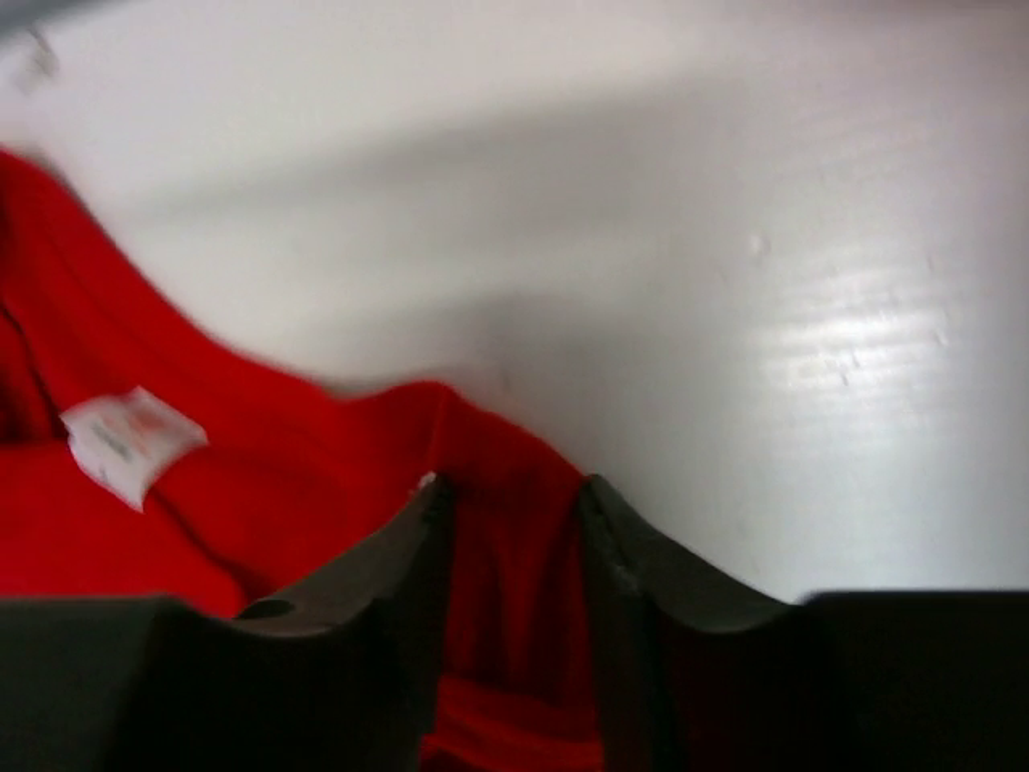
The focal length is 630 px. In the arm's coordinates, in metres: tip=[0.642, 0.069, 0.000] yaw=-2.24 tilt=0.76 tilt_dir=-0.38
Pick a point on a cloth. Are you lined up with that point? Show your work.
Cloth: pixel (301, 470)
Going straight down, the gripper lands at: (513, 489)
Offset right in the picture ≈ -0.057 m
Offset up in the picture ≈ 0.001 m
Picture right, in the arm's axes = (cos(yaw), sin(yaw)) = (cos(-2.24), sin(-2.24)) = (-0.620, -0.784)
Picture up, in the arm's axes = (-sin(yaw), cos(yaw)) = (0.784, -0.620)
Move = offset right · picture right + offset up · picture up = -0.057 · (-0.620, -0.784) + 0.001 · (0.784, -0.620) = (0.036, 0.044) m
New position = tip + move = (0.642, 0.069) + (0.036, 0.044) = (0.678, 0.113) m
Length of the move = √(0.036² + 0.044²) = 0.057 m
Lined up (within 0.02 m)? 0.057 ≥ 0.02, so no
